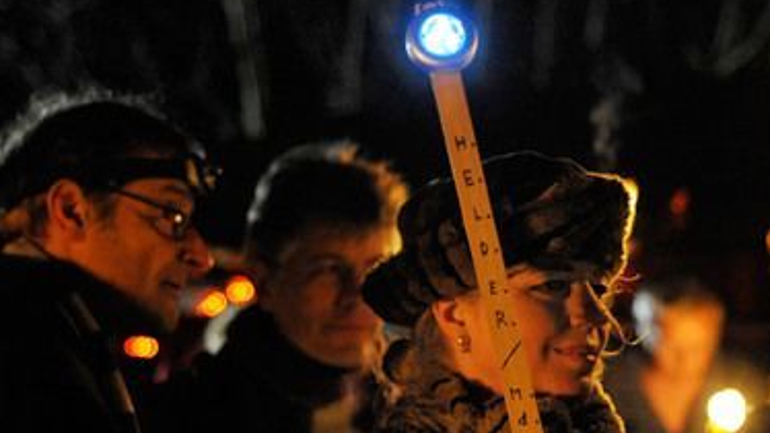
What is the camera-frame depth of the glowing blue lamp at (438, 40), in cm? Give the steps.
Edges: (404, 36), (479, 35)
Real size across the line of sight ≈ 12.2 cm
Size in the image = √((479 - 404)² + (36 - 35)²) = 75 px
Focal length ≈ 1290 px
Depth = focal length · real size / size in the image = 1290 · 12.2 / 75 = 209.8 cm
